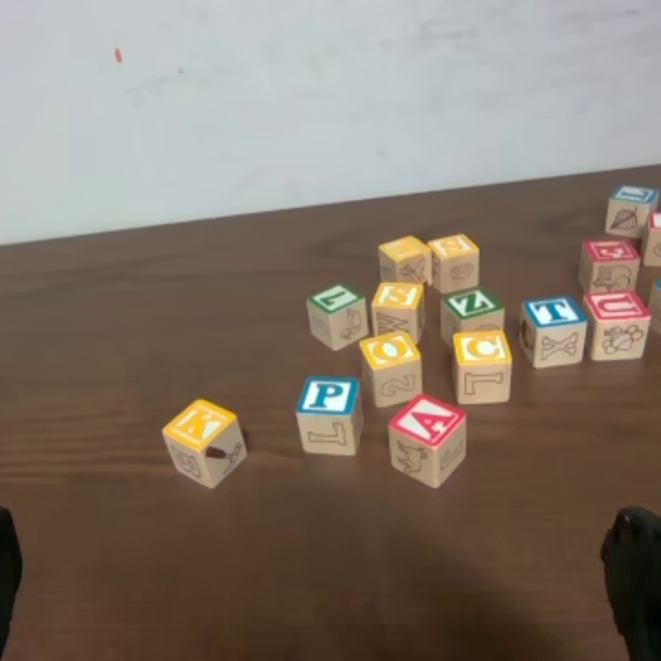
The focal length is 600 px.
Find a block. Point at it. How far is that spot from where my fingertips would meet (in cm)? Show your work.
Where the fingertips would meet: at (301, 542), depth ~ 9.5 cm
Block: at (426, 425), depth ~ 29.4 cm
Forward = object depth - fingertip depth = 29.4 - 9.5 = 19.9 cm
Right of the fingertips ~ 6.0 cm
Down from the fingertips ~ 1.2 cm
Distance = sqrt(forward**2 + right**2 + down**2) = sqrt(19.9**2 + 6.0**2 + 1.2**2) = 20.8 cm
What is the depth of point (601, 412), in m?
0.324
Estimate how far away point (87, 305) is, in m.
0.508
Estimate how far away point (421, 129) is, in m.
0.570
